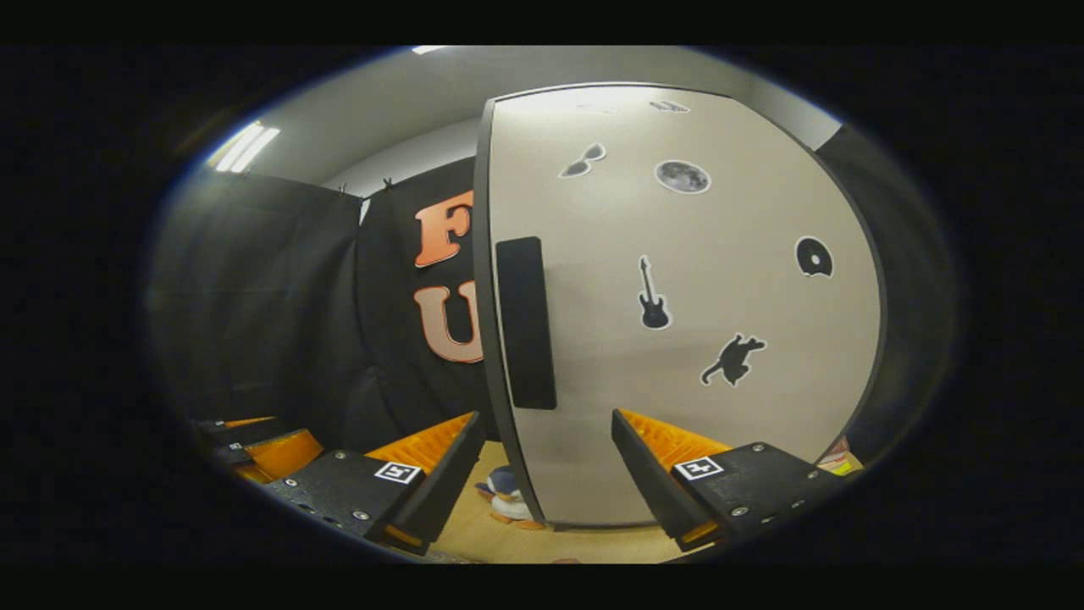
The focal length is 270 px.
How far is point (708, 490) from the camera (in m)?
0.053
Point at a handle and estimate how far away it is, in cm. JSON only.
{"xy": [525, 322], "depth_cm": 17.9}
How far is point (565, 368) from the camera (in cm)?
18.6
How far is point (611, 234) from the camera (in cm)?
17.8
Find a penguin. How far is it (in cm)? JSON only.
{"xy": [506, 500], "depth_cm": 36.6}
